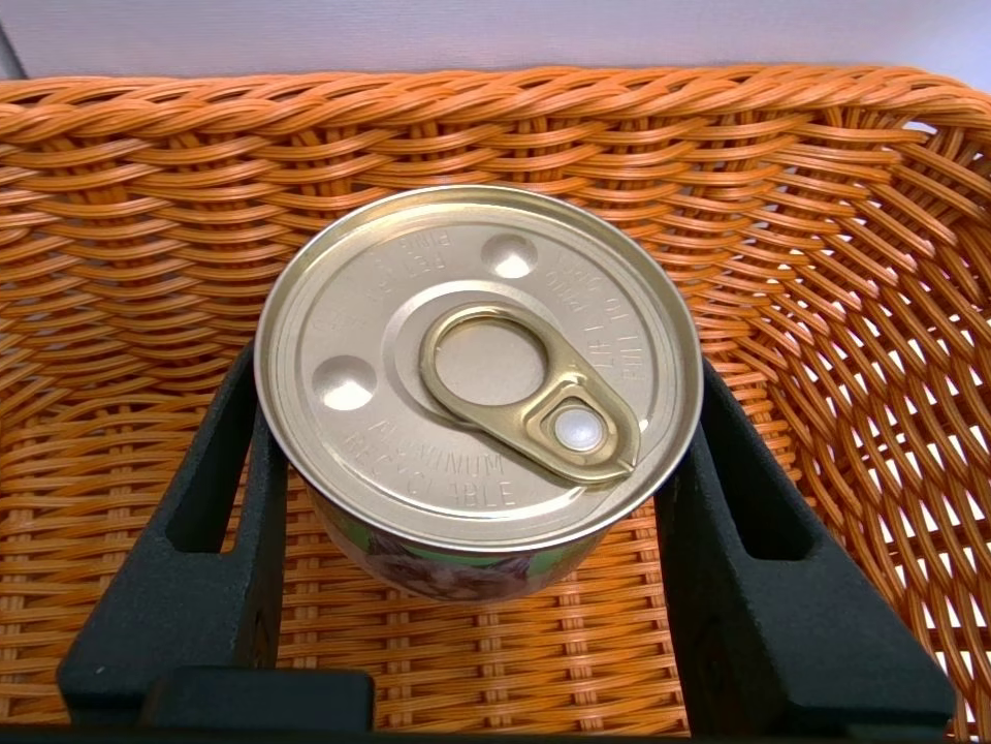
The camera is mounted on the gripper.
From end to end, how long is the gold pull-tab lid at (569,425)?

Around 35 millimeters, longest side.

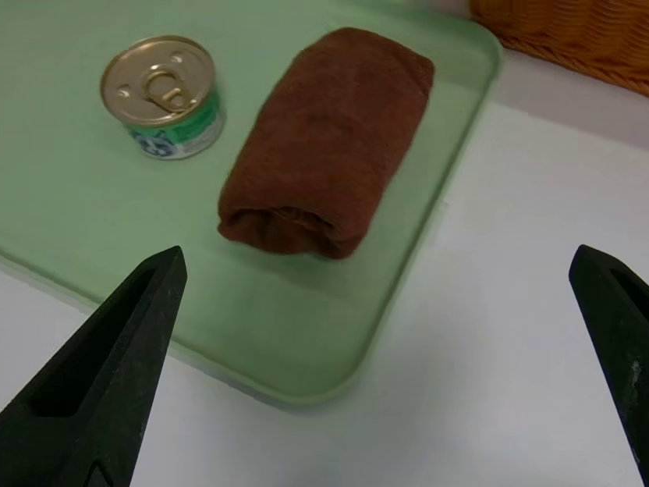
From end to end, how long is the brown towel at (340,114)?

Around 125 millimeters, longest side.

